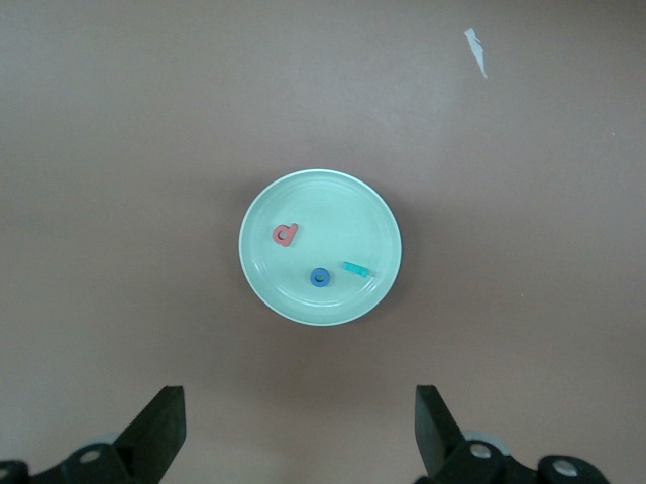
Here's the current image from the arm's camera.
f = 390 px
Q1. Estimate the gripper-frame move that brings the fingertips to the green plate at column 333, row 208. Use a full sentence.
A1. In the end effector's own frame, reaching the green plate at column 333, row 208 takes a move of 19 millimetres right, 81 millimetres up and 327 millimetres forward.

